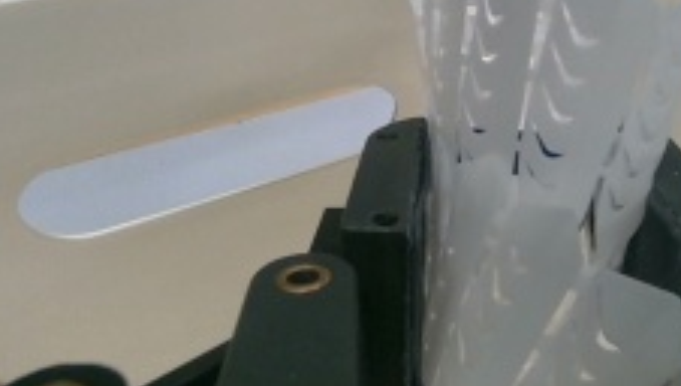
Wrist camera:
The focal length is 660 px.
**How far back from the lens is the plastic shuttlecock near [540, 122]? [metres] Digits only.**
0.077

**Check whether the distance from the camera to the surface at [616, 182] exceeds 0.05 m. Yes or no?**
Yes

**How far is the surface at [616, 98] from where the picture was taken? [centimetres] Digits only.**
7.4

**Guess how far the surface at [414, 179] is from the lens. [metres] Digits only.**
0.087

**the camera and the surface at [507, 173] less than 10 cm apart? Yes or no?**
Yes

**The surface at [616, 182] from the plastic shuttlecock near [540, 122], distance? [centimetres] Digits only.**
1.2

